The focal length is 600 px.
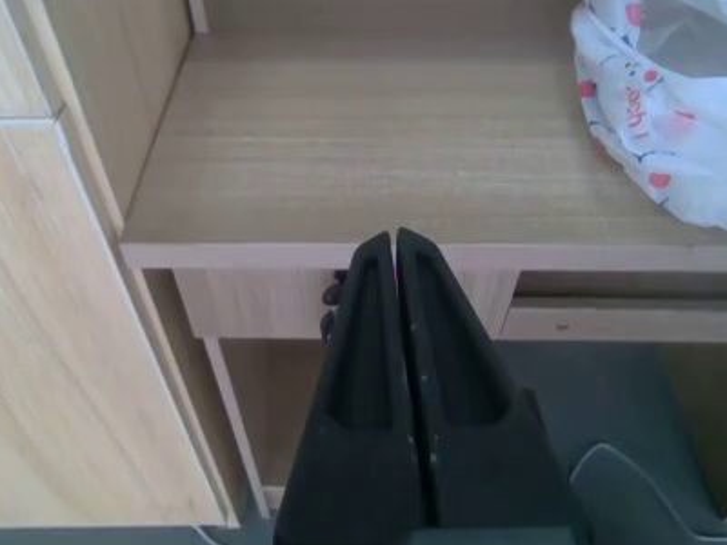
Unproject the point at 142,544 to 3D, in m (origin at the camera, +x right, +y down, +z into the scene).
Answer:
(-0.322, 0.404, 0.867)

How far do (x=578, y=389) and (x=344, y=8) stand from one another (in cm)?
79.1

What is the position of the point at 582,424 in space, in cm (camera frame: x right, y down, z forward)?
(39.2, 26.9, 106.0)

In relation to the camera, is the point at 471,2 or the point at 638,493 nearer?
the point at 471,2

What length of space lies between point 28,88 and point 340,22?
38.6cm

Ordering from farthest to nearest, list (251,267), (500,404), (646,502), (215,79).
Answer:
(646,502), (215,79), (251,267), (500,404)

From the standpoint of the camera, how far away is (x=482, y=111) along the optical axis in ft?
1.801

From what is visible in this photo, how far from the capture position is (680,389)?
107.5 cm

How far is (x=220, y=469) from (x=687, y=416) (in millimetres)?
800

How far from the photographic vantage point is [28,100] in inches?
13.45

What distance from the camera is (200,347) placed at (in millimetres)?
626

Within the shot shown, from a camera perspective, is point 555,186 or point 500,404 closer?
point 500,404

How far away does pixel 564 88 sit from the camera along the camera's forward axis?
1.898ft

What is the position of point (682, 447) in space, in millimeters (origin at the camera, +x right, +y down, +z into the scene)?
(555, 304, 1041)

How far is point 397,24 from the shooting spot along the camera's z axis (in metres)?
0.643

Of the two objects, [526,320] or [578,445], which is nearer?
[526,320]

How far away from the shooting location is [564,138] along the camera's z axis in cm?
52.8

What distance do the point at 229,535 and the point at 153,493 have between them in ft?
0.605

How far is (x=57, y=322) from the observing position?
493 millimetres

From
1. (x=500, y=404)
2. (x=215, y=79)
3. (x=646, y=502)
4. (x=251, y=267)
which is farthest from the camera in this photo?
(x=646, y=502)

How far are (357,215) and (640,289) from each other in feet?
0.876

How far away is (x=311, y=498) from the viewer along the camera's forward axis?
7.0 cm

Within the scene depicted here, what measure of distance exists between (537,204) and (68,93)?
1.127ft
